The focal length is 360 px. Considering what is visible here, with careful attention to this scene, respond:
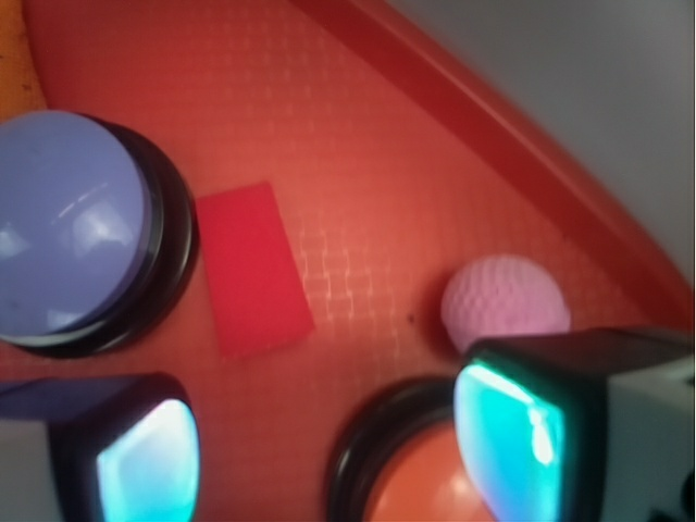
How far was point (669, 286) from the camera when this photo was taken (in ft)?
0.485

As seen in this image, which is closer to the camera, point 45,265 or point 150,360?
point 45,265

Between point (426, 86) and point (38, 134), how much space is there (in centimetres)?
14.4

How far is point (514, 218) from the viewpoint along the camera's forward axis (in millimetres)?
156

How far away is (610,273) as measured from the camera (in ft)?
0.521

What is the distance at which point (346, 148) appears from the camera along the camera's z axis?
0.148 metres

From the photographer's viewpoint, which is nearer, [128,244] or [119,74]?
[128,244]

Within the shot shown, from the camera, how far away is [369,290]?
0.463 feet

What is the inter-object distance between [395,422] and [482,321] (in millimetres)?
43

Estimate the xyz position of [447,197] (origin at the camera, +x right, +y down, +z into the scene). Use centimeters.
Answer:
(5.0, -2.9, 15.2)

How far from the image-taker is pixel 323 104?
0.489ft

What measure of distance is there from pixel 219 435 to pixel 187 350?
0.105ft

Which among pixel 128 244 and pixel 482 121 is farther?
pixel 482 121

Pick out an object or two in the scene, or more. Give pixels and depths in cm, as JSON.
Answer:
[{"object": "block", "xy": [252, 269], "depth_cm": 12.1}, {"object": "blue-purple dome", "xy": [65, 223], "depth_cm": 9.7}]

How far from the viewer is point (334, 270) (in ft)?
0.458

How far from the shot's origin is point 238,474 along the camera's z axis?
0.124 m

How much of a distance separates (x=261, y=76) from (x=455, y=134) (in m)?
0.087

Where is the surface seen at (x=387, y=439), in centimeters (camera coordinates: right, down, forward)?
(1.8, 5.5, 11.1)
